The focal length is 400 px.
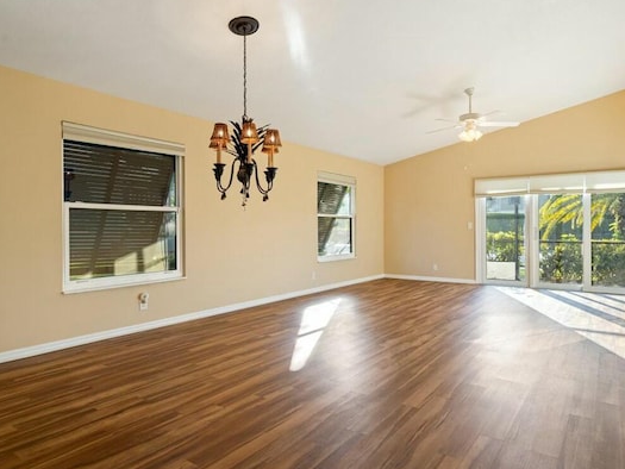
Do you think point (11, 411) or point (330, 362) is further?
point (330, 362)

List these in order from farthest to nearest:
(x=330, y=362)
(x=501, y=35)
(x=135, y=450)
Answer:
(x=501, y=35), (x=330, y=362), (x=135, y=450)

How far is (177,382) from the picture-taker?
3.04m

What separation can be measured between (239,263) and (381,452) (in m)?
4.06

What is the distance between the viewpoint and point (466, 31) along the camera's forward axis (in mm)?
3883

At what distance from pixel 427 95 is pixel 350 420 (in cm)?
450

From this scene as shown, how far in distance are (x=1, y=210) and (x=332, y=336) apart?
323 centimetres

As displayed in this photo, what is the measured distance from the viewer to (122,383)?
306 centimetres

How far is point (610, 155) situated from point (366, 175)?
441 cm

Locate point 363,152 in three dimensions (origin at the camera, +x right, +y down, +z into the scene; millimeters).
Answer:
(1024, -1608, 7804)

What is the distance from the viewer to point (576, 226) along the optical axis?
6781 millimetres

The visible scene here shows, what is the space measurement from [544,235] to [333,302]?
4.25m

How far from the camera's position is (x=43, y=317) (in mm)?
3896

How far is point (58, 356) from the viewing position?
12.3 feet

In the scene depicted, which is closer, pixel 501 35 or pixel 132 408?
pixel 132 408

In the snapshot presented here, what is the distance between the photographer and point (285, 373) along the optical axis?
10.4 ft

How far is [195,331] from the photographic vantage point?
14.8 feet

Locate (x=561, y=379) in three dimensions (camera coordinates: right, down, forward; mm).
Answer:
(1865, 1083, 2848)

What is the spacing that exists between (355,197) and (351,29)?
4.70 meters

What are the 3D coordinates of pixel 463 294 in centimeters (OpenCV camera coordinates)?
(259, 102, 661)

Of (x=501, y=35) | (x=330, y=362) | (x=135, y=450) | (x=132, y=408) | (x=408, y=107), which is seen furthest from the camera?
(x=408, y=107)

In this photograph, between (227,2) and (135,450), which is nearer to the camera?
(135,450)

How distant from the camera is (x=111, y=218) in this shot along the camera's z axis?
4471 mm
